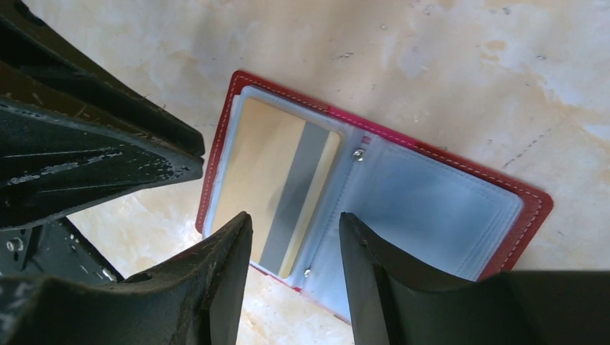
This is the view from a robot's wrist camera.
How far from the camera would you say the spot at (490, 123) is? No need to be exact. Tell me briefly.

Close to 0.13 m.

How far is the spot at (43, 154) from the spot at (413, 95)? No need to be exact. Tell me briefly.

Just about 0.15 m.

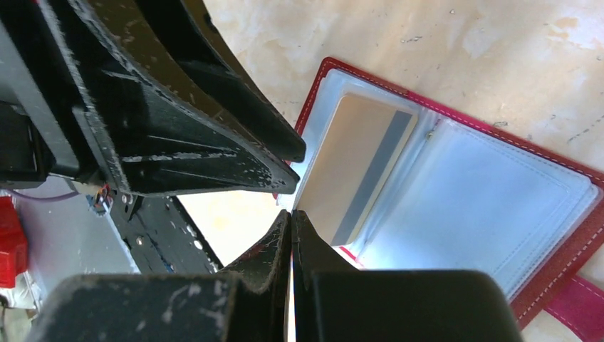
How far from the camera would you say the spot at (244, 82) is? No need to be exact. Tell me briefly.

Close to 0.15 m.

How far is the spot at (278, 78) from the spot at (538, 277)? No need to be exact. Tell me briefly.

Just about 0.19 m.

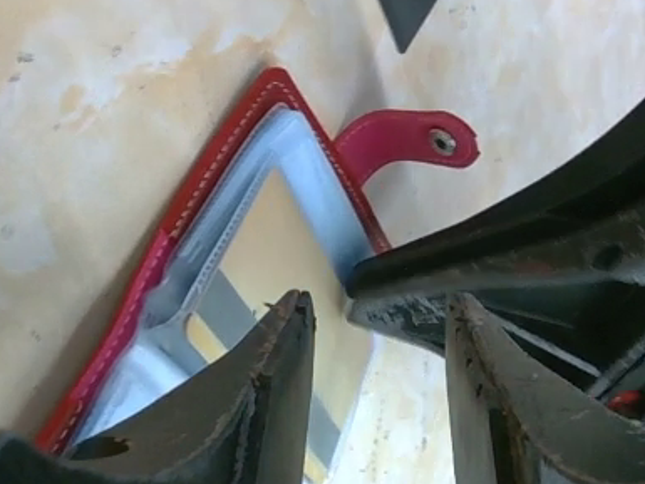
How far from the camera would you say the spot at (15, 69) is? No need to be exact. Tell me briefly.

Close to 0.15 m.

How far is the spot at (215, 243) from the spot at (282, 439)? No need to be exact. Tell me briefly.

Just about 0.10 m.

